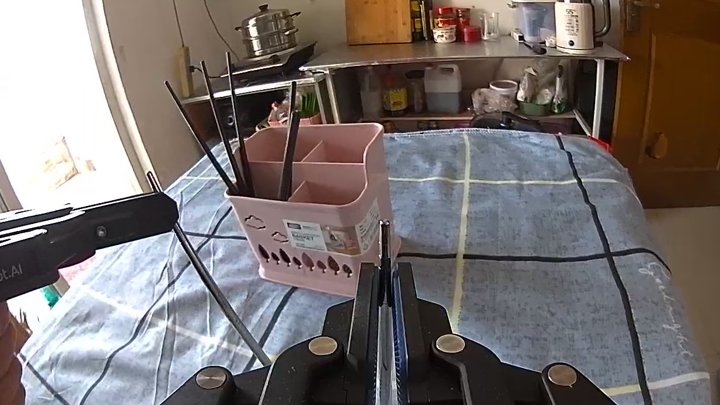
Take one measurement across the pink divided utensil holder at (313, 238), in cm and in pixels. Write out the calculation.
Actual size ≈ 16.9 cm
Edge pixels: (308, 124), (313, 288)
Apparent size = √((313 - 308)² + (288 - 124)²) = 164 px
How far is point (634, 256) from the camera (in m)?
0.299
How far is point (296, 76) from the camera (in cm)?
132.2
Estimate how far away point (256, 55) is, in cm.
140.5
